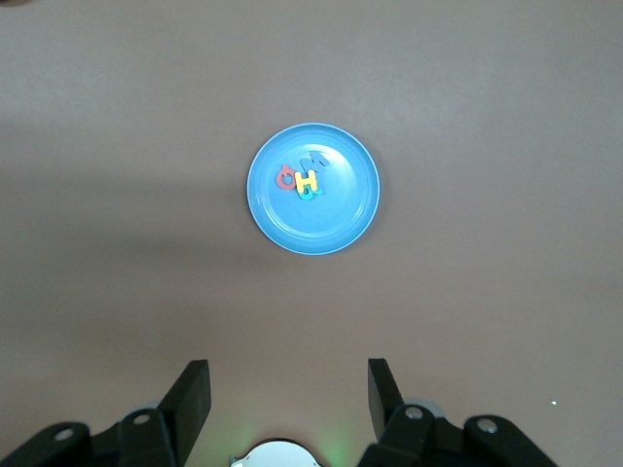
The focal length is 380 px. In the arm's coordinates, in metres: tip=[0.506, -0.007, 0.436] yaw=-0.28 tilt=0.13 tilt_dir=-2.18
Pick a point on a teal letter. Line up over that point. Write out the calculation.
Teal letter: at (310, 195)
Going straight down, the gripper lands at: (314, 208)
Gap right in the picture: about -0.006 m
Gap up in the picture: about 0.022 m
Picture right, in the arm's axes = (cos(yaw), sin(yaw)) = (cos(-0.28), sin(-0.28)) = (0.961, -0.276)
Picture up, in the arm's axes = (-sin(yaw), cos(yaw)) = (0.276, 0.961)
Move = gap right * picture right + gap up * picture up = -0.006 * (0.961, -0.276) + 0.022 * (0.276, 0.961) = (0.000, 0.023) m
Target = tip + move = (0.506, -0.007) + (0.000, 0.023) = (0.506, 0.016) m
Distance to move = sqrt(0.000^2 + 0.023^2) = 0.023 m
Lined up before the move (within 0.02 m)? 0.023 >= 0.02, so no
